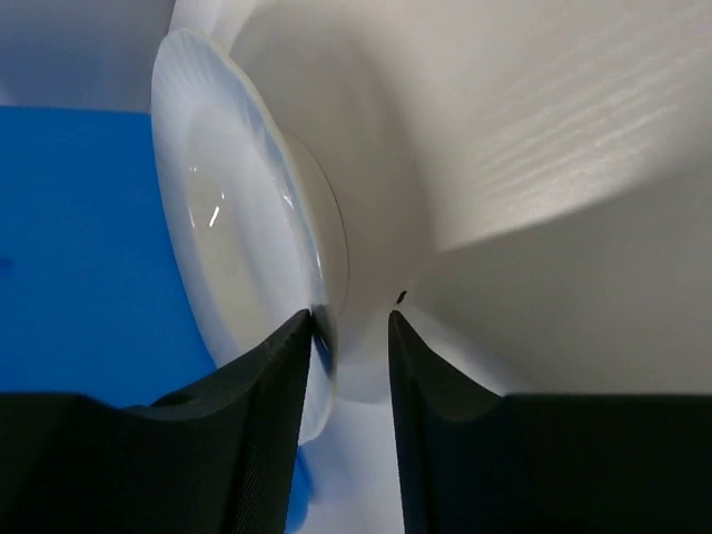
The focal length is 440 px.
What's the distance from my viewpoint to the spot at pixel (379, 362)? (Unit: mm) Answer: It's roughly 180mm from the lens.
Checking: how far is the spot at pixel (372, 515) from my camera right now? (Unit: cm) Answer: I'd estimate 22.7cm.
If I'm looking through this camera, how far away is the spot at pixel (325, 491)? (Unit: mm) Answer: It's roughly 270mm from the lens.
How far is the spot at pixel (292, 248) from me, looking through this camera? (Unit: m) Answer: Approximately 0.203m.
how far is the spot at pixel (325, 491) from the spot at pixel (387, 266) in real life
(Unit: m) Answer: roughly 0.182m
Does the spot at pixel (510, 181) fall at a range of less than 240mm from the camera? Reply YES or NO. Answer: YES
